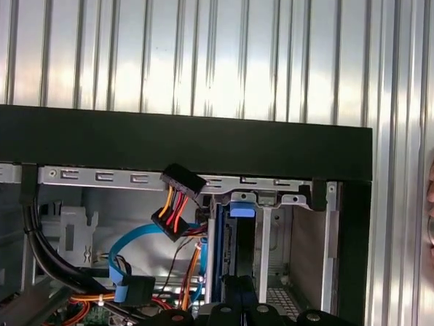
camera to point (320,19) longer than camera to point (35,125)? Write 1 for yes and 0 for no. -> 1
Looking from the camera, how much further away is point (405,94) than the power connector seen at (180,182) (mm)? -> 203 millimeters.
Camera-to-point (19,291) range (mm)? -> 237 millimeters.
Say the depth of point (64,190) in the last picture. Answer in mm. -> 295 millimeters.
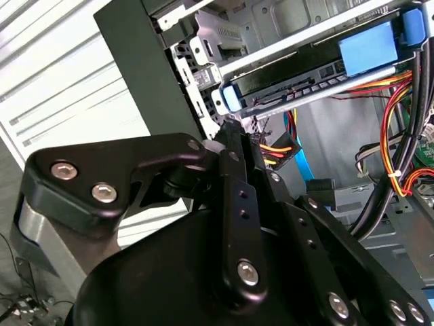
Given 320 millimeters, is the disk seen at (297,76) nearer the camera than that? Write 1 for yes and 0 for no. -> 1
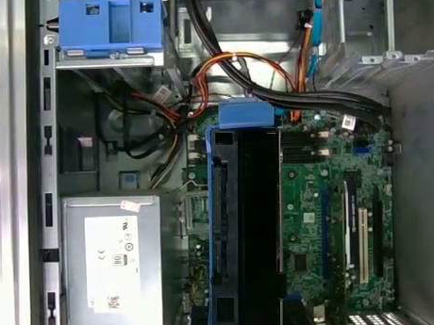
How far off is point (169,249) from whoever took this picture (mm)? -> 345 millimeters.
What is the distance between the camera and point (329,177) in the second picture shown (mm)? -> 343 millimeters.
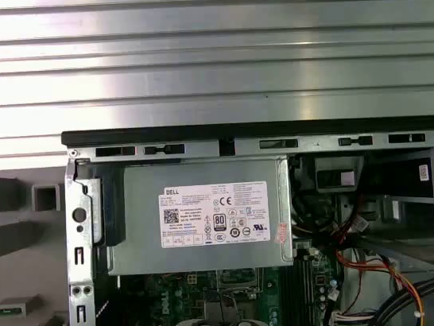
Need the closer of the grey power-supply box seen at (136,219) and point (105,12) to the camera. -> The grey power-supply box seen at (136,219).
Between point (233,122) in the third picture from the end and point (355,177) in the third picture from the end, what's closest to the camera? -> Point (233,122) in the third picture from the end.
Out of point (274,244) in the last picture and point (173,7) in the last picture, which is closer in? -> Point (274,244) in the last picture.
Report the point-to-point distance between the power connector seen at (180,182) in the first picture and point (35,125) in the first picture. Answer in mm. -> 98 millimeters.
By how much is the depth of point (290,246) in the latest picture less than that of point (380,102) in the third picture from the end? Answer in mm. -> 70 millimeters.
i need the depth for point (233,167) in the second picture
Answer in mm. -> 107 millimeters.
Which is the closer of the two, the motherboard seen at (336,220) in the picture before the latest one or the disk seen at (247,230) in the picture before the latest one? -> The disk.
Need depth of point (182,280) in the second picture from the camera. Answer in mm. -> 63 millimeters.
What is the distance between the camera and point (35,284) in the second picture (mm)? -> 2106 millimeters.
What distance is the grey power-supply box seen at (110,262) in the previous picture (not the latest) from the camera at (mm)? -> 301 millimeters.
